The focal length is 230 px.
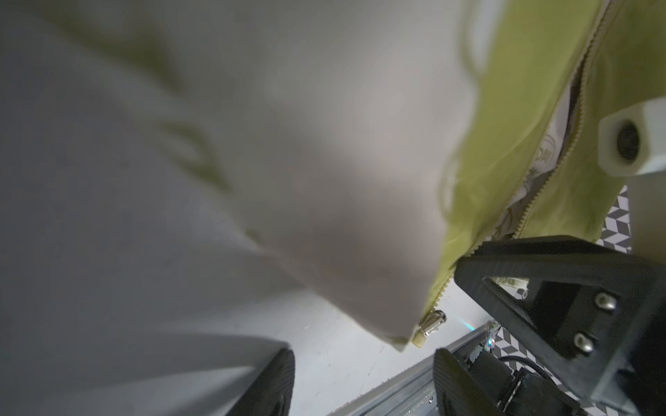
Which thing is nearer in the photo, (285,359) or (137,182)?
(137,182)

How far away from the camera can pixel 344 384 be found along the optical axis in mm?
155

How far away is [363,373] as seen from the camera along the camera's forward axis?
16.9 centimetres

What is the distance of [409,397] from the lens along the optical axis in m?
0.259

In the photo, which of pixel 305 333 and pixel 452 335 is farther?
pixel 452 335

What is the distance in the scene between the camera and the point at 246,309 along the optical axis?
0.080 m

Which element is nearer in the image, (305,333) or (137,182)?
(137,182)

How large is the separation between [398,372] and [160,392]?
0.657 feet

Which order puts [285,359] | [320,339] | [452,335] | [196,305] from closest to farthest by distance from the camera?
[196,305]
[285,359]
[320,339]
[452,335]

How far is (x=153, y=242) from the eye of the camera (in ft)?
0.159

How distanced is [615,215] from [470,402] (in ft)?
2.414

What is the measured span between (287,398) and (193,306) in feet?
0.179

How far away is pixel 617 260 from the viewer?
0.345ft

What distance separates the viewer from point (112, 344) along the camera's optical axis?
5.1 cm

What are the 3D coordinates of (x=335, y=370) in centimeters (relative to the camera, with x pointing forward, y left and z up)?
(14.1, 0.9, -8.4)

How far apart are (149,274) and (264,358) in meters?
0.062

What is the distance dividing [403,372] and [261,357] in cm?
18.1

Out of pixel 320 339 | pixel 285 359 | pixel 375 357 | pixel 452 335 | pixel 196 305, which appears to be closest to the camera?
pixel 196 305

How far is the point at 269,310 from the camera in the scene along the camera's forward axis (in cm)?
8.8

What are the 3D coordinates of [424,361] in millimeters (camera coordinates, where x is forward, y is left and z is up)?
(264, -83, -148)

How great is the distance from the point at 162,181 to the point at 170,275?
0.021 m

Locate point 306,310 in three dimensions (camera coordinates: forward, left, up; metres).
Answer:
(0.102, 0.020, -0.036)

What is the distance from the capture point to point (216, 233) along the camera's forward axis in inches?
2.31
